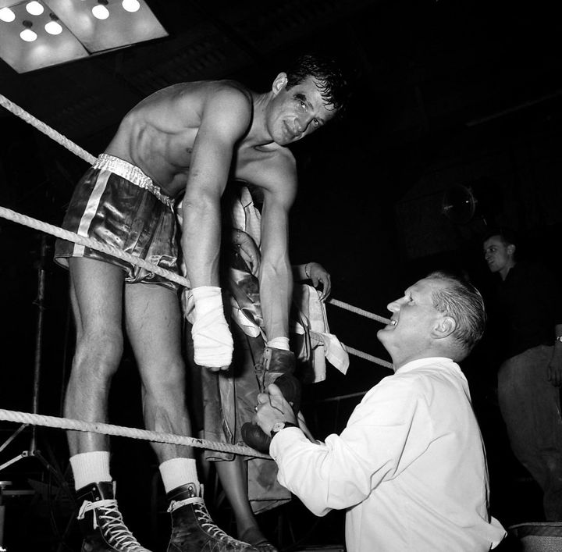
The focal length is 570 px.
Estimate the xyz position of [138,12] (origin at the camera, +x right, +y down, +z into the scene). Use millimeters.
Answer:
(-719, -1331, 2900)

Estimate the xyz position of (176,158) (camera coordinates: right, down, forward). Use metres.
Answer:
(-0.31, -0.35, 1.71)

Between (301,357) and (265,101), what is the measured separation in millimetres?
906

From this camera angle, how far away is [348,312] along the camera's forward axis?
15.8 ft

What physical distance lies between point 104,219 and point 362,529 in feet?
3.34

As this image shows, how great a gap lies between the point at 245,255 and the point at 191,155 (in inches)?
26.6

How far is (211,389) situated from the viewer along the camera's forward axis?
1.90 meters

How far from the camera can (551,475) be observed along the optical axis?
8.71ft

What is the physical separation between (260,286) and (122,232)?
1.74 ft

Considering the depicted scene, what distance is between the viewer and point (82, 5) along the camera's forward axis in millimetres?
2916

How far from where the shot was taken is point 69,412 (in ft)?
4.53

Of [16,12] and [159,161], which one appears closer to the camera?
[159,161]

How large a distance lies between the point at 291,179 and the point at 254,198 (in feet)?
1.53

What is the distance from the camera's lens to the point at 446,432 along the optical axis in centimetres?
126

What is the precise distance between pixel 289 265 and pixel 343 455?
0.86 m

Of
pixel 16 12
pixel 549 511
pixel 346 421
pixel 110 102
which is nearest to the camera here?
pixel 549 511

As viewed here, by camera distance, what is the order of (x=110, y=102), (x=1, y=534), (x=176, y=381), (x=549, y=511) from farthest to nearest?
(x=110, y=102) → (x=549, y=511) → (x=1, y=534) → (x=176, y=381)

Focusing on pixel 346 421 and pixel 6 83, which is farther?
pixel 346 421

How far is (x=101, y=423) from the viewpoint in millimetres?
1283

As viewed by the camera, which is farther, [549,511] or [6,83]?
[6,83]

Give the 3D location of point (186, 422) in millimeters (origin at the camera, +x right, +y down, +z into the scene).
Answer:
(-260, 400, 1576)

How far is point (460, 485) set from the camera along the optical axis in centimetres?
125

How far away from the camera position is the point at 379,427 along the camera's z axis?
1.20 metres
